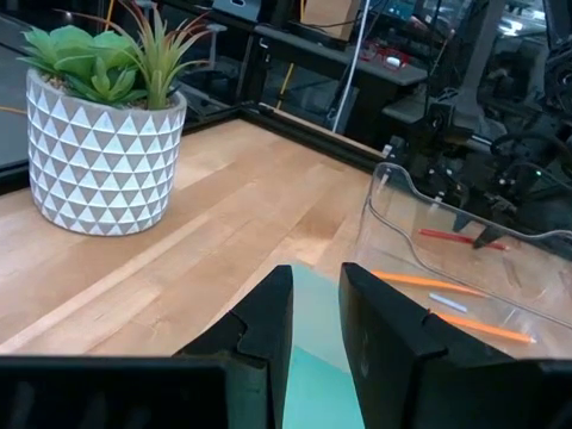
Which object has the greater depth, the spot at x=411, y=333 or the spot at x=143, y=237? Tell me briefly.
The spot at x=143, y=237 sits farther back.

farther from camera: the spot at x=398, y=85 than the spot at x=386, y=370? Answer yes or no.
yes

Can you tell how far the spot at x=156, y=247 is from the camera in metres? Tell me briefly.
The camera is 0.361m from the spot at x=156, y=247.

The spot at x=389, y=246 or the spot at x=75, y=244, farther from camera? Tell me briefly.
Farther: the spot at x=389, y=246

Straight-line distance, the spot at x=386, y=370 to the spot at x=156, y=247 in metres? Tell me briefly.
That's roughly 0.325m.

